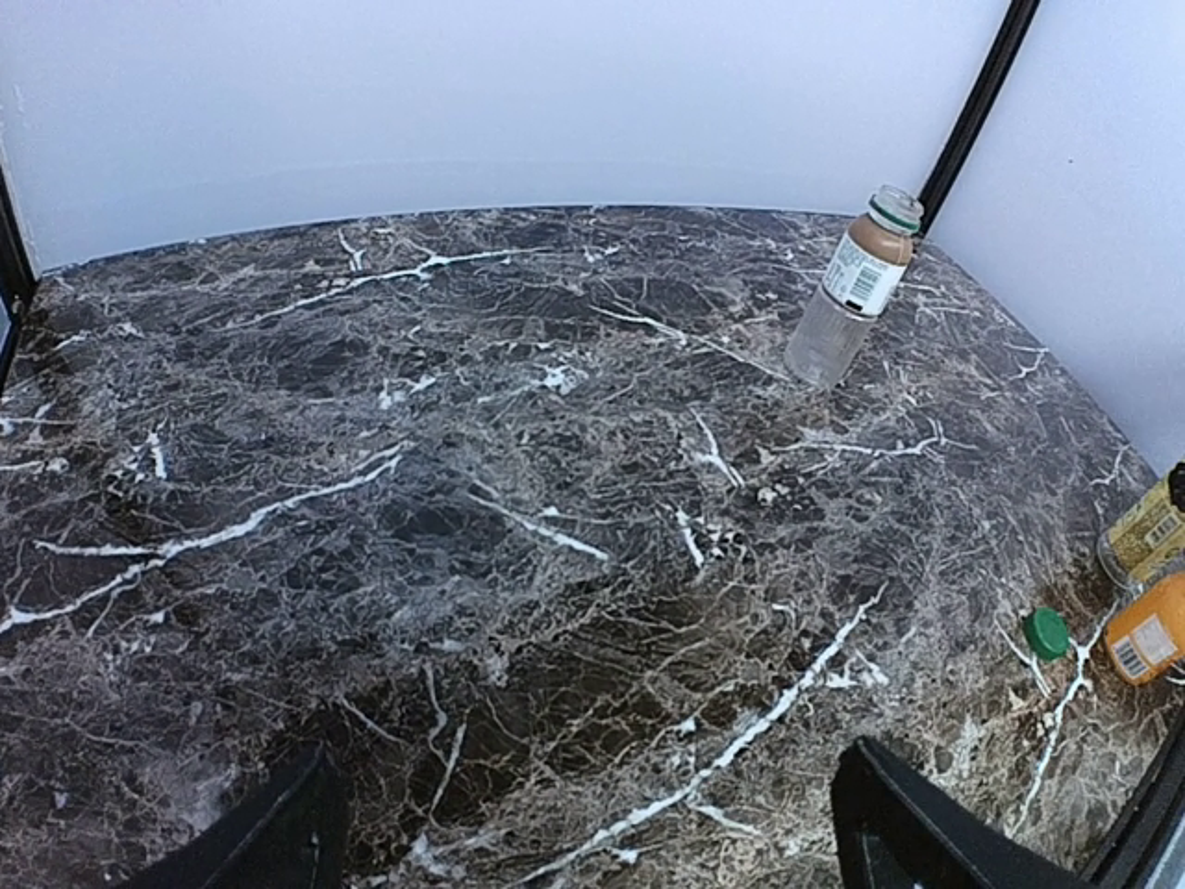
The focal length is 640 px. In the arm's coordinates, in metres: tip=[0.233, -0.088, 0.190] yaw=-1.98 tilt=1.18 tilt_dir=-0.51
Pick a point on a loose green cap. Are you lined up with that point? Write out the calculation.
Loose green cap: pixel (1047, 632)
Where the gripper would land, going straight down: (487, 870)
Offset right in the image: about 0.375 m
Offset up in the image: about 0.119 m
Image right, in the arm's axes = (cos(yaw), sin(yaw)) = (cos(-1.98), sin(-1.98)) = (-0.398, -0.917)
Image up, in the arm's axes = (-sin(yaw), cos(yaw)) = (0.917, -0.398)
Move = offset right * image right + offset up * image up = 0.375 * (-0.398, -0.917) + 0.119 * (0.917, -0.398) = (-0.040, -0.391) m
Goal = tip + move = (0.233, -0.088) + (-0.040, -0.391) = (0.193, -0.479) m
Length of the move = sqrt((-0.040)^2 + (-0.391)^2) = 0.393 m
Lined up (within 0.02 m)? 0.393 >= 0.02, so no
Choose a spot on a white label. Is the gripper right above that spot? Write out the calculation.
White label: pixel (852, 286)
Where the gripper would land, going straight down: (487, 870)
Offset right in the image: about 0.220 m
Offset up in the image: about 0.347 m
Image right, in the arm's axes = (cos(yaw), sin(yaw)) = (cos(-1.98), sin(-1.98)) = (-0.398, -0.917)
Image up, in the arm's axes = (-sin(yaw), cos(yaw)) = (0.917, -0.398)
Move = offset right * image right + offset up * image up = 0.220 * (-0.398, -0.917) + 0.347 * (0.917, -0.398) = (0.231, -0.340) m
Goal = tip + move = (0.233, -0.088) + (0.231, -0.340) = (0.464, -0.428) m
Length of the move = sqrt(0.231^2 + (-0.340)^2) = 0.411 m
Lined up (within 0.02 m)? 0.411 >= 0.02, so no
